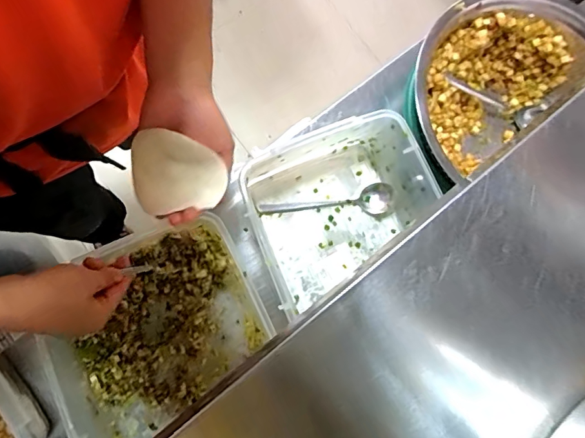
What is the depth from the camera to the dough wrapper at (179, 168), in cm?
43.3
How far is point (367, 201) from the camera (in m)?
0.625
